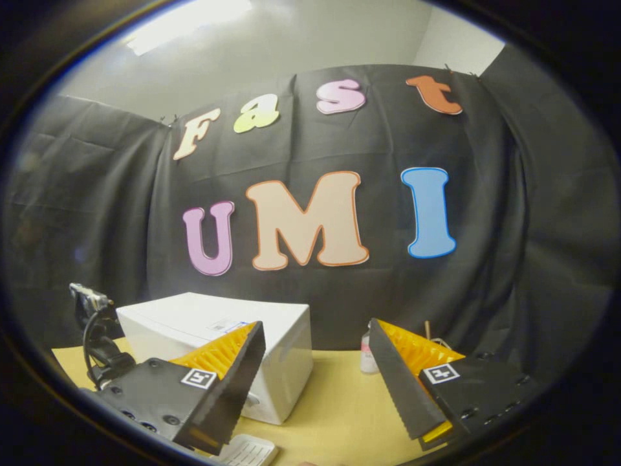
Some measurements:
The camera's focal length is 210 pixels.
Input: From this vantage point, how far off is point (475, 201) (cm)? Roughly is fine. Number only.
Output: 48
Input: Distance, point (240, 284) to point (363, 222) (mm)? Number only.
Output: 457
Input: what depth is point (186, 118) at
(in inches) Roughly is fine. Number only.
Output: 34
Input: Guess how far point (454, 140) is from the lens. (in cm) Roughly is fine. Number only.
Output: 50
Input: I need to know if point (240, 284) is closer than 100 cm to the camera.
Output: yes
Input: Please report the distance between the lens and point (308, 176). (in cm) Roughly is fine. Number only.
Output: 62
